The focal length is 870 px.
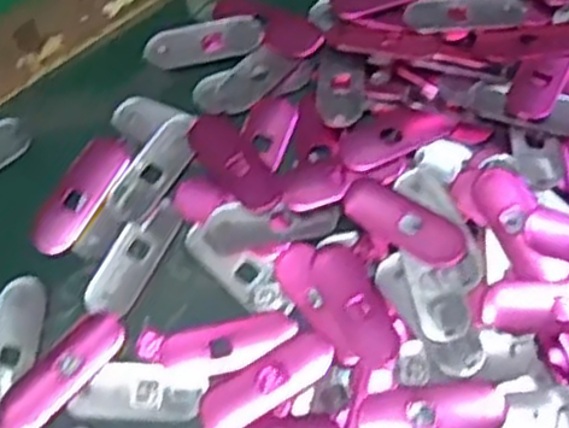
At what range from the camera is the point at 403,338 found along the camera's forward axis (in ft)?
1.04

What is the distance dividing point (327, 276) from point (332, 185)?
0.04 m

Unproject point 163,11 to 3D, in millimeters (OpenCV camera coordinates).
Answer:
(-54, -90, 381)

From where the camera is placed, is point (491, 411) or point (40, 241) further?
point (40, 241)

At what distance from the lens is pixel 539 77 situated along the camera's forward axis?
34.3cm

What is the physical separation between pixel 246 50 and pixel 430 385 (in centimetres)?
15.5

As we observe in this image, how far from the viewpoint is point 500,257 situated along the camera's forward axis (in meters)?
0.32

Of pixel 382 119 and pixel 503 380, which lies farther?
pixel 382 119

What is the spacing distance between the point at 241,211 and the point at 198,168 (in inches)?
1.07

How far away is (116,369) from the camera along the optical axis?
327mm

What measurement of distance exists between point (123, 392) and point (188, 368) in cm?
2.4

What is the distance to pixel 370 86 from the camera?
0.35 metres

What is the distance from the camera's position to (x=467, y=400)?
0.31m

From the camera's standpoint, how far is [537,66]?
1.128 ft

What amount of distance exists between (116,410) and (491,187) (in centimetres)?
15.7

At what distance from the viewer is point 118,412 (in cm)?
32.2

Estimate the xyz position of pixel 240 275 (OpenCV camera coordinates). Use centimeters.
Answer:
(-1.6, 2.3, 33.7)

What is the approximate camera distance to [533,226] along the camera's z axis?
0.32 meters

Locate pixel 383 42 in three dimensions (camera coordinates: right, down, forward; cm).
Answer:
(4.2, -7.2, 35.8)

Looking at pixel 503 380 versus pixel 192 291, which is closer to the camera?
pixel 503 380

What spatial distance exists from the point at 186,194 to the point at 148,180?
16 mm
